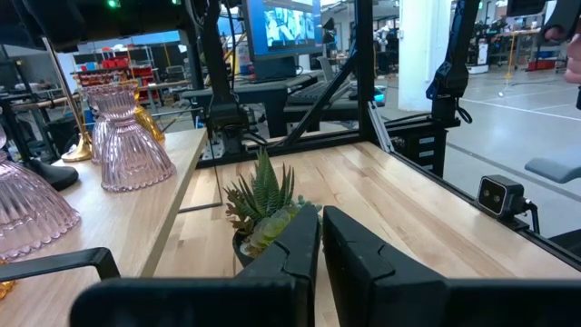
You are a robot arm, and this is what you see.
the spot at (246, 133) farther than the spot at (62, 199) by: 551 mm
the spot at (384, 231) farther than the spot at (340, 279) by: 344 mm
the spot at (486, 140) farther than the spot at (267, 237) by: 2254 mm
